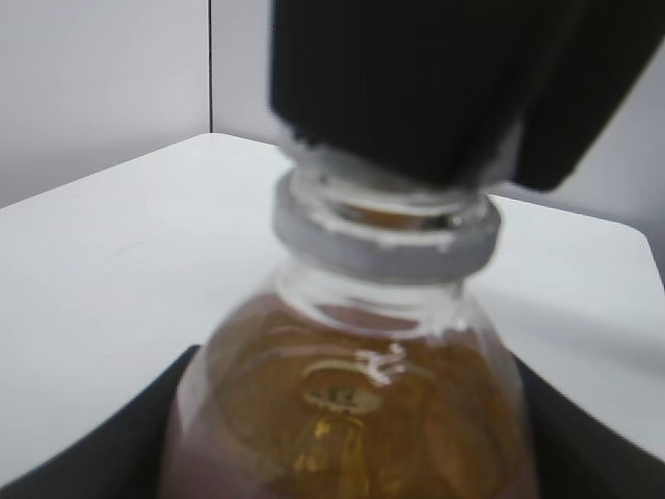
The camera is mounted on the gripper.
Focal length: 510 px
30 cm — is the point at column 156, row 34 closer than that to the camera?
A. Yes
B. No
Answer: B. No
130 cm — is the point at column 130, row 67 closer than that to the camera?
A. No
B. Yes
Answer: B. Yes
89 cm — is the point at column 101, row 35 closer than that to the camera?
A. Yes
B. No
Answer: A. Yes
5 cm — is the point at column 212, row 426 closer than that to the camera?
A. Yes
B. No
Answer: B. No
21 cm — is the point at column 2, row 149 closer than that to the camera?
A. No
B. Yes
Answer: A. No
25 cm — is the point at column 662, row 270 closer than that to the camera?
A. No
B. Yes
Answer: A. No
